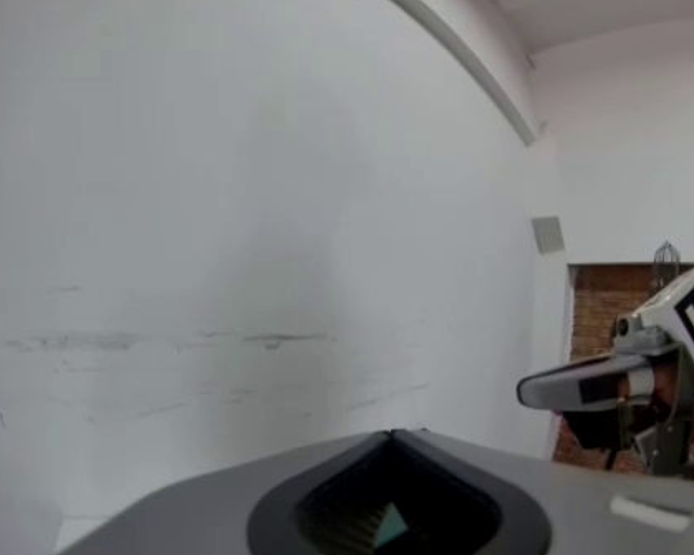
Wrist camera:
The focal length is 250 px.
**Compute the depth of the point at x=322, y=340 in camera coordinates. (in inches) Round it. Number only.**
17

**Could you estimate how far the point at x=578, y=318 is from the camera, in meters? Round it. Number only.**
1.07

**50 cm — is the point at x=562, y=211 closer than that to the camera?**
no

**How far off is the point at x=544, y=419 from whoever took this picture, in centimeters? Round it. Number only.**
98

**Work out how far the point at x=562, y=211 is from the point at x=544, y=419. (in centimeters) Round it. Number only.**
116

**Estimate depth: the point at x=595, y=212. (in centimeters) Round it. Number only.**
96

